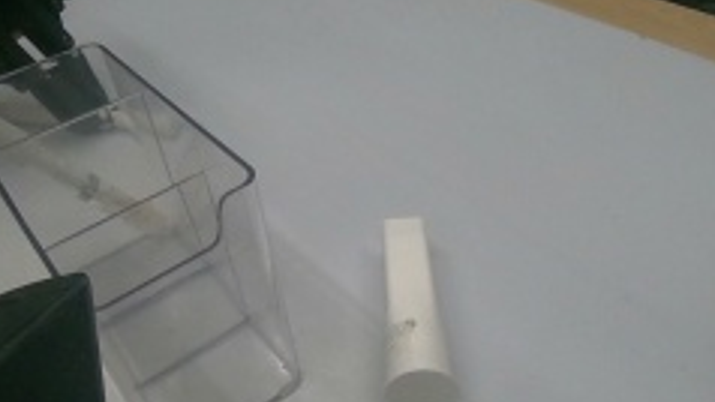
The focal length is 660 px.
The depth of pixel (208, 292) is 19.4 centimetres.
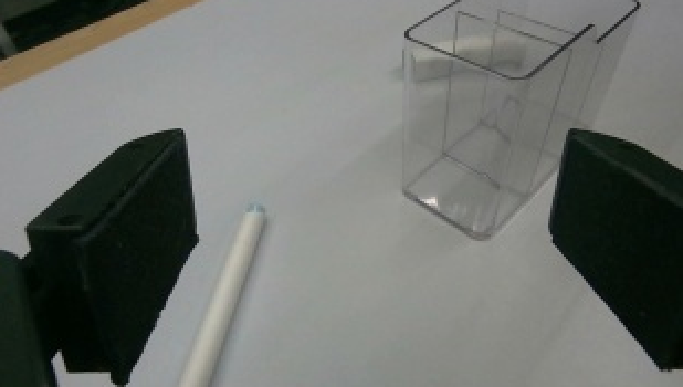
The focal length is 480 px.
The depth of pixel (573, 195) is 9.8 centimetres.
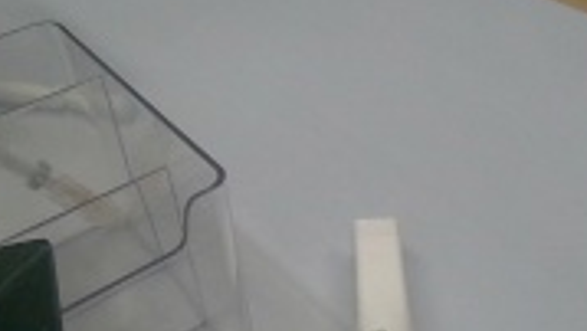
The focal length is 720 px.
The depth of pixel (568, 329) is 26.8 centimetres.
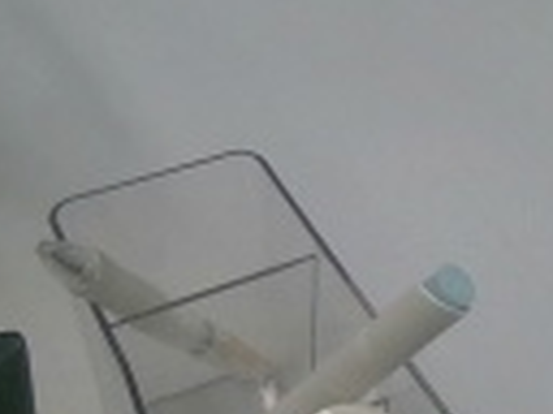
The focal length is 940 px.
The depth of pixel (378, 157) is 43.4 centimetres.
